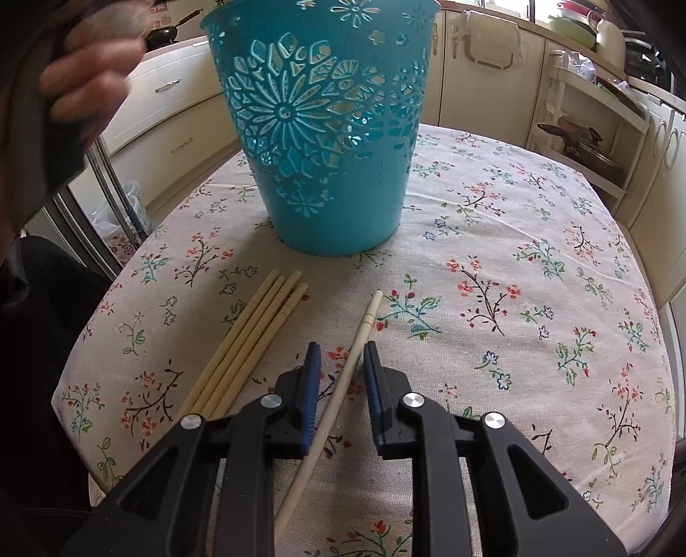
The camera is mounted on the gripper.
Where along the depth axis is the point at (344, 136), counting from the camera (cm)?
10.5 cm, roughly.
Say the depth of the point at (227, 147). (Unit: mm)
The point at (227, 147) sits about 1272 mm away.
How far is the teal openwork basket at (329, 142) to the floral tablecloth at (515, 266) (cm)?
Somewhere around 14.8 cm.
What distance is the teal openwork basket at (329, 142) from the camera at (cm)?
About 10.7 cm.
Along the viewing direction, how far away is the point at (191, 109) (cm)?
The point at (191, 109) sits about 91.2 cm away.
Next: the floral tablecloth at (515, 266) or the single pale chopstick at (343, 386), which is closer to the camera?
The single pale chopstick, by the look of it.
